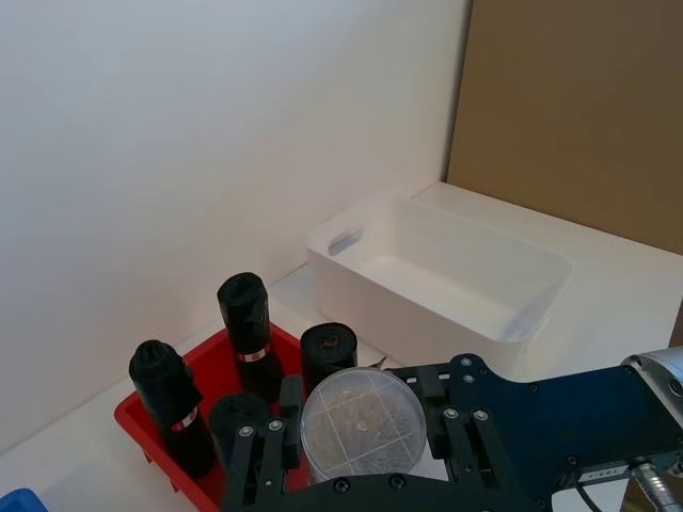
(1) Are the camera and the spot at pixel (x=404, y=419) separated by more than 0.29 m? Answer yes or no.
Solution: No.
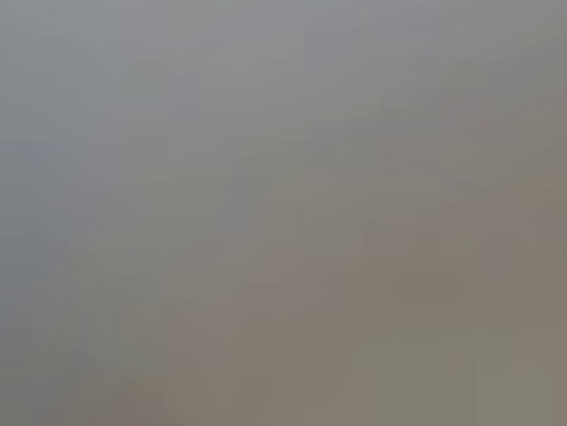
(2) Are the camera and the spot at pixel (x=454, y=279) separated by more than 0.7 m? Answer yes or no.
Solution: No.
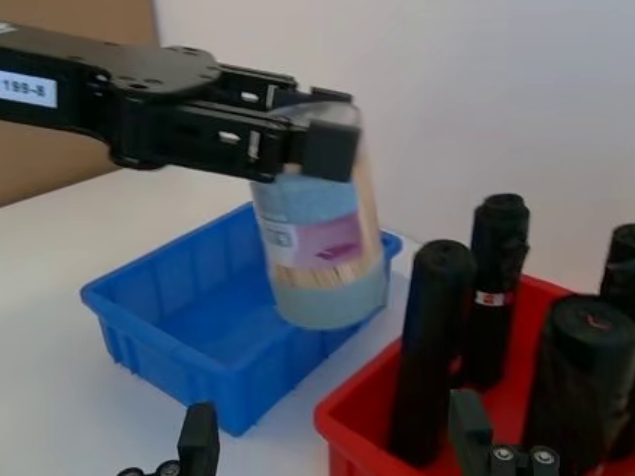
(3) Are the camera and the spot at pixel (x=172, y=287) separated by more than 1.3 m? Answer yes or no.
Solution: No.
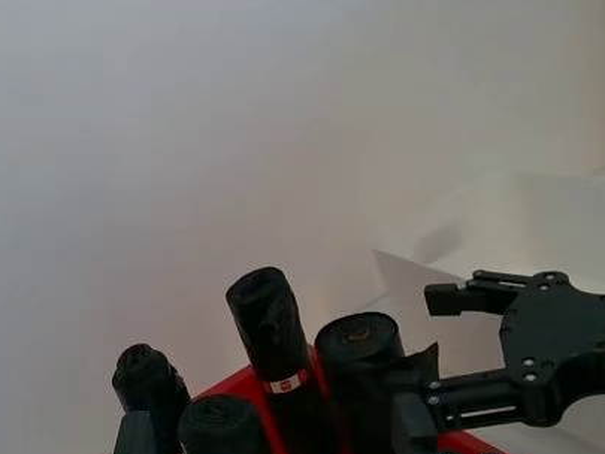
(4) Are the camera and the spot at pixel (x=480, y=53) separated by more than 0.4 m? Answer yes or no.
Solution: Yes.
